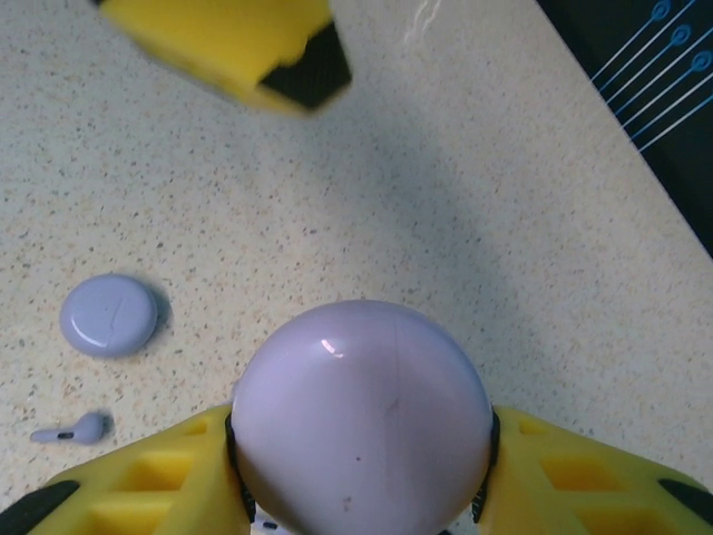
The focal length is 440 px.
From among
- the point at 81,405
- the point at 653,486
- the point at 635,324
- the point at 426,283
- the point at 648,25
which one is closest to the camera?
the point at 653,486

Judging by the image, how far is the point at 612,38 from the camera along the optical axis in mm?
518

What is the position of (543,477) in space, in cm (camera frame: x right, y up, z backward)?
(2.7, -3.0, -6.3)

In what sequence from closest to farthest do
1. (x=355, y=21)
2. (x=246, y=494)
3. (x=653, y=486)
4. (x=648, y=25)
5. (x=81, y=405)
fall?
(x=653, y=486) → (x=246, y=494) → (x=81, y=405) → (x=355, y=21) → (x=648, y=25)

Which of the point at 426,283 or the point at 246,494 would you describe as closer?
the point at 246,494

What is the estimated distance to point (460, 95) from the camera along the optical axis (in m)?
0.441

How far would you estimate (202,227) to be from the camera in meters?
0.301

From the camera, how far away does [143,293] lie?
25.4 cm

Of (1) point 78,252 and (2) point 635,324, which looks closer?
(1) point 78,252

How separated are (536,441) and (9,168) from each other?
0.340m

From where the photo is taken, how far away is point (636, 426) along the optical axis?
33.9cm

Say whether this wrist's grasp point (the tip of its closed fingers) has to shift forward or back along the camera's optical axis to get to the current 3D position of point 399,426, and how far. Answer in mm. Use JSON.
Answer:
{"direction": "back", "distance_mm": 21}

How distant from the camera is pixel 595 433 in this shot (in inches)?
12.83

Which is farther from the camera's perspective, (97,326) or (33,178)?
(33,178)

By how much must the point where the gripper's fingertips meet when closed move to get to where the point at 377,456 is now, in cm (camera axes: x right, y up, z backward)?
(0.2, 0.4, 2.1)

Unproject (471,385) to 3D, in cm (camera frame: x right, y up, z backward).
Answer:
(2.0, -2.0, -7.6)

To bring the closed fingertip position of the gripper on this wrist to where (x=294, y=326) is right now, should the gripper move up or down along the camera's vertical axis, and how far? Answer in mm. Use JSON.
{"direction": "up", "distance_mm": 25}

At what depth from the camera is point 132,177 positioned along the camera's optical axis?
30.0cm

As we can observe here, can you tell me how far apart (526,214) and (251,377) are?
0.372 meters

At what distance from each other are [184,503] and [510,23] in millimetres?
611

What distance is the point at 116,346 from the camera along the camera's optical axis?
0.787 ft

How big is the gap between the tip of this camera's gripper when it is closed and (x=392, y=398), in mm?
26

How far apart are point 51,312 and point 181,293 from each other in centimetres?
7.1

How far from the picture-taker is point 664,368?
37.2 centimetres

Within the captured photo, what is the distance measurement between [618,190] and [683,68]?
0.489 ft

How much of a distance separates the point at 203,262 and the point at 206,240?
0.017m

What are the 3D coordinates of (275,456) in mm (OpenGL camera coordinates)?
(-14, -31, -73)
